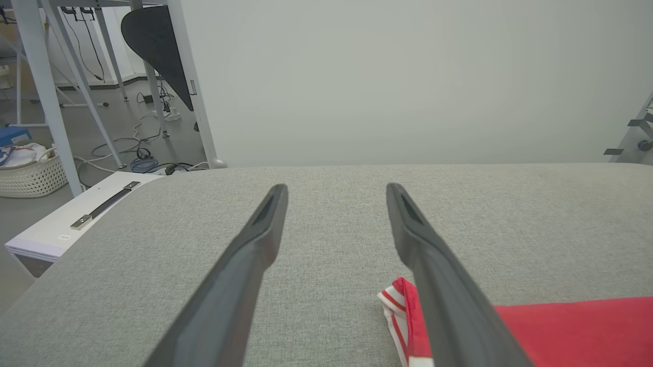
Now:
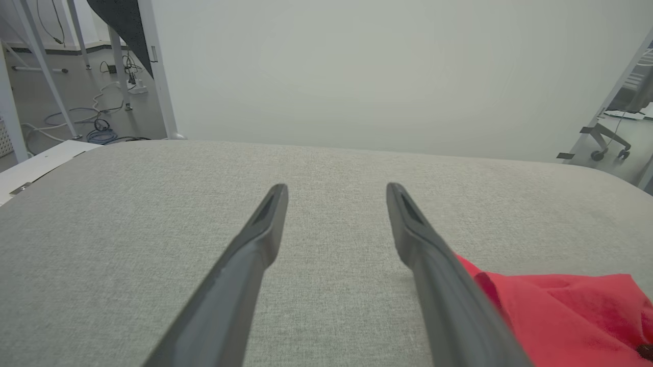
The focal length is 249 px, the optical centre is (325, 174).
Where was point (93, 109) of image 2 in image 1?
[134, 138]
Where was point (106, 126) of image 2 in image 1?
[147, 154]
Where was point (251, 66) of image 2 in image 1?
[283, 90]
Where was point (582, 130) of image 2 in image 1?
[630, 123]
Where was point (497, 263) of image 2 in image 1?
[564, 282]
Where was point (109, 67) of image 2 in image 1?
[145, 97]
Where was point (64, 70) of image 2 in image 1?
[105, 104]
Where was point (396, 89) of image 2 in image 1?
[427, 99]
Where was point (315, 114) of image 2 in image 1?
[346, 130]
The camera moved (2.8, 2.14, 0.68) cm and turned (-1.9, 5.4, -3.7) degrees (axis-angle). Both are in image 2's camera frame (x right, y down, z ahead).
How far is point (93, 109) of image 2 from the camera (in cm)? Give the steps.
In image 1: (134, 138)
Lens distortion: too large to triangulate
Estimated depth ≈ 130.1 cm
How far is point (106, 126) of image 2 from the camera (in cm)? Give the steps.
In image 1: (147, 154)
Lens distortion: too large to triangulate
Estimated depth ≈ 115.5 cm
